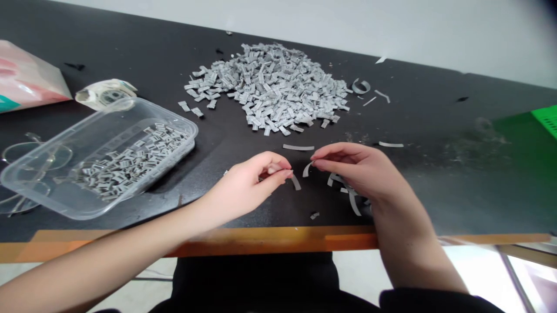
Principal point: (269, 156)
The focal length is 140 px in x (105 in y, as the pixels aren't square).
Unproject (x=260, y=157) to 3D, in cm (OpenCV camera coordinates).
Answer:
(-1.0, 0.2, 16.0)

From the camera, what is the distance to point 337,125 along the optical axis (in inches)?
11.41

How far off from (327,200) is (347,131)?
207mm

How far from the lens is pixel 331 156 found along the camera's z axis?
0.683 ft

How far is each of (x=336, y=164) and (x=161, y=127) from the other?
10.86 inches

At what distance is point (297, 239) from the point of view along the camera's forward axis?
0.206 metres

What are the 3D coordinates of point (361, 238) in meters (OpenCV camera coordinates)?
(0.151, 0.177, 0.222)

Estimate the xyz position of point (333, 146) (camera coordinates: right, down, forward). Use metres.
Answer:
(0.083, -0.017, 0.177)

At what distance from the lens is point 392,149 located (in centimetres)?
28.9

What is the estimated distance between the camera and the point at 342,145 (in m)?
0.175

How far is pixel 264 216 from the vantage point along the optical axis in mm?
290

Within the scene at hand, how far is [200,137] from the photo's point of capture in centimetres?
24.0

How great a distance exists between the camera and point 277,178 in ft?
0.529

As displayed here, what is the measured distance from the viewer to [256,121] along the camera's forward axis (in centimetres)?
25.4
